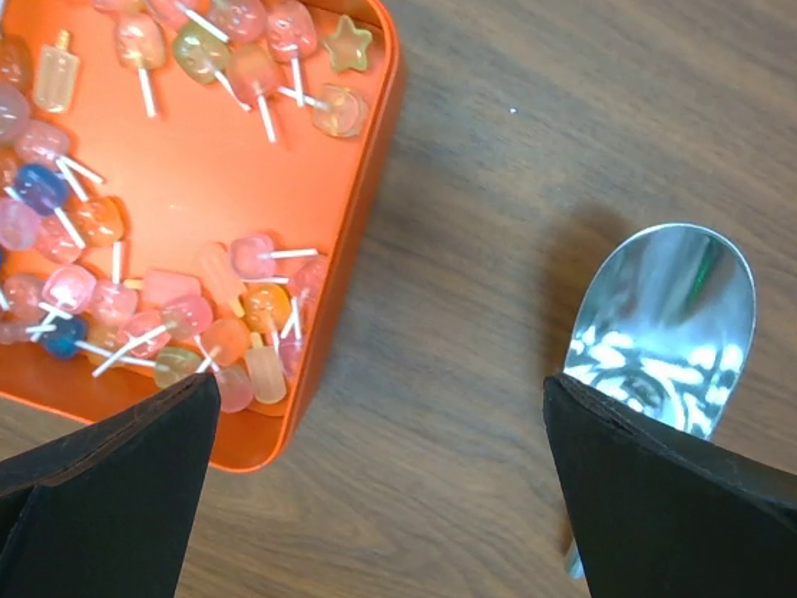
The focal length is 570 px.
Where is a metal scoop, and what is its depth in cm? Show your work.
Location: (658, 323)
Opposite edges: (591, 283), (748, 353)
Size in pixels = √((748 - 591)² + (353 - 283)²) = 172 px
Real size ≈ 7.2 cm
Depth = focal length · real size / size in pixels = 570 · 7.2 / 172 = 23.9 cm
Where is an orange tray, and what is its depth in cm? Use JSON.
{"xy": [369, 179], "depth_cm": 21.9}
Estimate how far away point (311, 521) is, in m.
0.294
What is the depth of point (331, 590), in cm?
30.4
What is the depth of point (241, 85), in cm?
23.5
